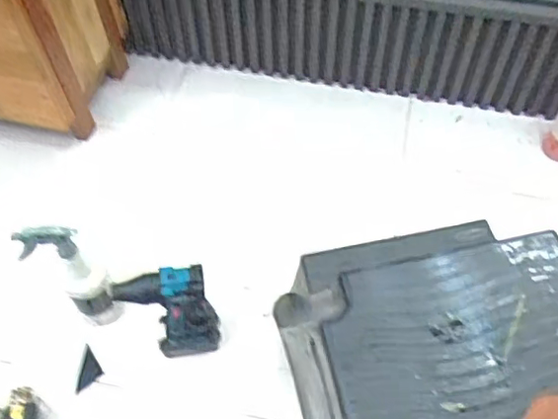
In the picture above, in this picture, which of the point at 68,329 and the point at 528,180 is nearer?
the point at 68,329

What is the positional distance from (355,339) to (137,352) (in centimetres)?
55.4

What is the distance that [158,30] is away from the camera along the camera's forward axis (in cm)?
181.7

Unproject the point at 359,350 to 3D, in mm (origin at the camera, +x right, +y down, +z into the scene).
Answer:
(98, 170, 701)

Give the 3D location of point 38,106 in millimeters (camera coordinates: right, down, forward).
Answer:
(-551, -236, 1346)

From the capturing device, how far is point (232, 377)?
1.082 m

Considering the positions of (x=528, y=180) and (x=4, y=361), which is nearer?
(x=4, y=361)

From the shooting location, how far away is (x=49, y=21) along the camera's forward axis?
4.158ft

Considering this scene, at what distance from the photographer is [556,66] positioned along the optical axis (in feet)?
3.988

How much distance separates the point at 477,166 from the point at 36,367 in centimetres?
103.2

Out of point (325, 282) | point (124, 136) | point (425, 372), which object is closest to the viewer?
point (425, 372)

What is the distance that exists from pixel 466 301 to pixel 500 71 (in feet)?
2.368

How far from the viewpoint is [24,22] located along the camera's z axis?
46.40 inches

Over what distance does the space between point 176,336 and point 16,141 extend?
0.789 m

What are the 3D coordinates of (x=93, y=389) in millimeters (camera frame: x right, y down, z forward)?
(-339, 330, 1072)

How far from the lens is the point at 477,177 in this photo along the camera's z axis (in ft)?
4.494

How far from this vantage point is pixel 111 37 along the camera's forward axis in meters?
1.565

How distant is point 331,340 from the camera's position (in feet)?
2.337

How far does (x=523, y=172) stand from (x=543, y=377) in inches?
31.54

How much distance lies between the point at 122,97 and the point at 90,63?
15.5 centimetres

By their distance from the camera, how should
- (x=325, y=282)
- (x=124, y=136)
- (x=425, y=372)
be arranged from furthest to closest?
(x=124, y=136) → (x=325, y=282) → (x=425, y=372)

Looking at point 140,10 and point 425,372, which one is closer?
point 425,372

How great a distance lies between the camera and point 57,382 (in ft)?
3.484
